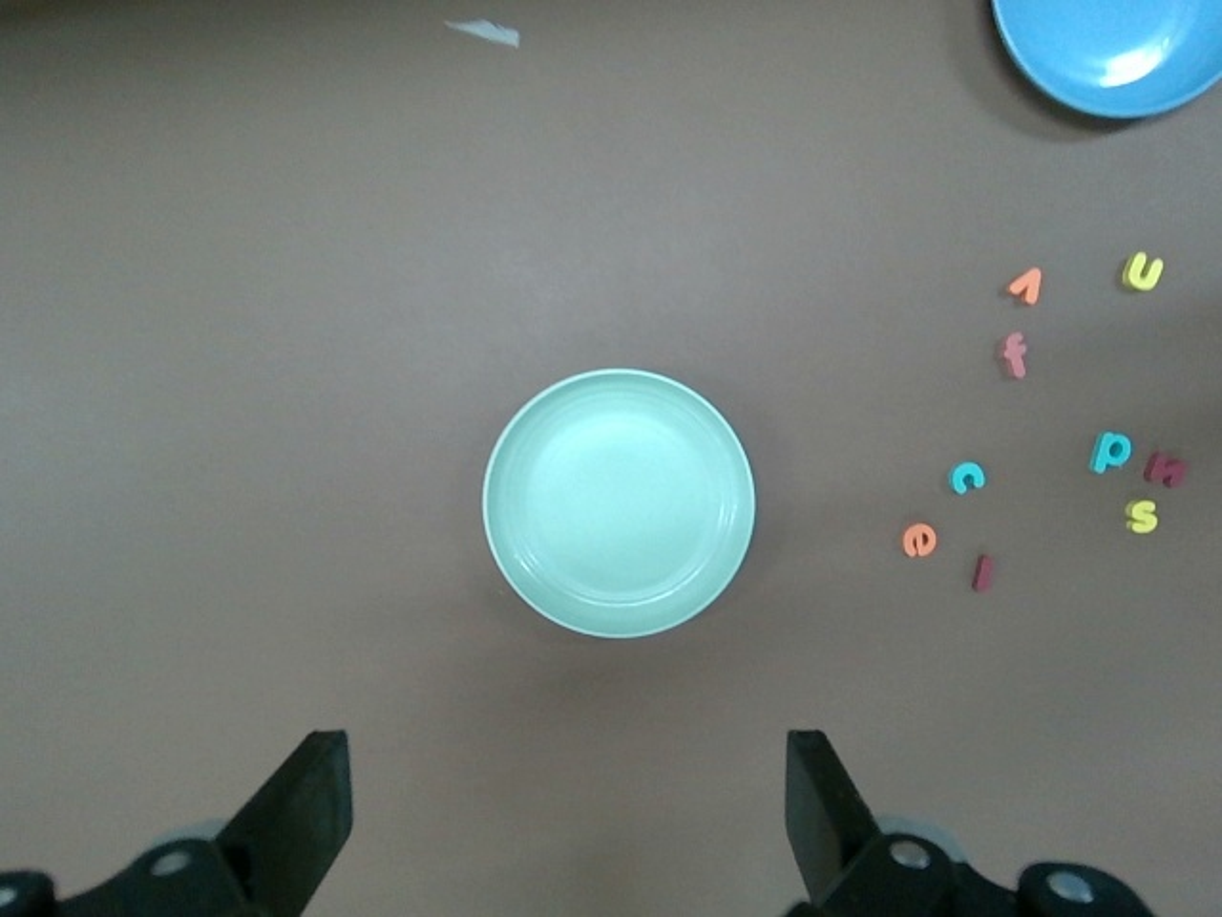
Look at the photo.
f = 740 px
The green plate @ (x=621, y=501) is approximately 20 cm in width.
Measured point to point, the brown table @ (x=251, y=383) and the small white scrap @ (x=482, y=31) are 31 cm apart.
The picture puts the green plate @ (x=621, y=501) at a depth of 56 cm.
